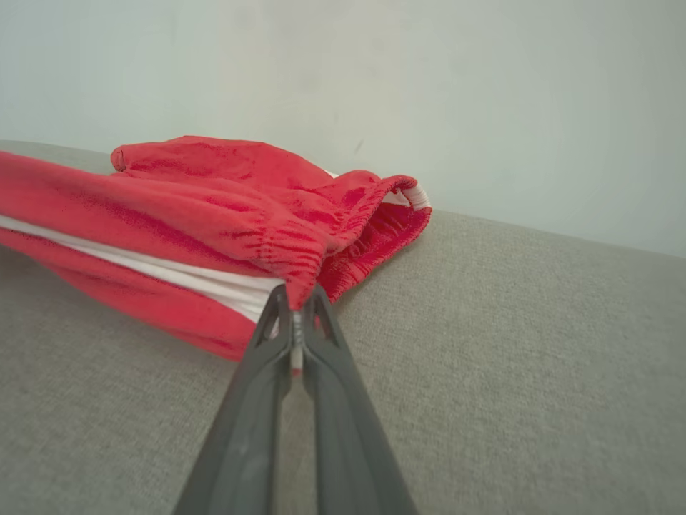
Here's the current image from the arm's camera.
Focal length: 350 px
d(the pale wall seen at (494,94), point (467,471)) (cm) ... 39.4
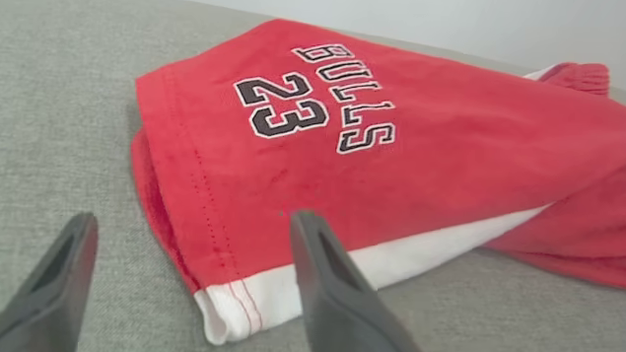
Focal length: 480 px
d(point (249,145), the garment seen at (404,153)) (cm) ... 6.7
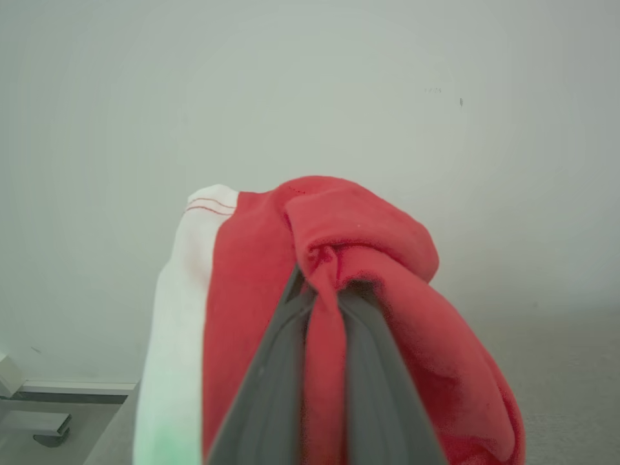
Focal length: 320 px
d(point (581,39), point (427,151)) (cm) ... 22.1
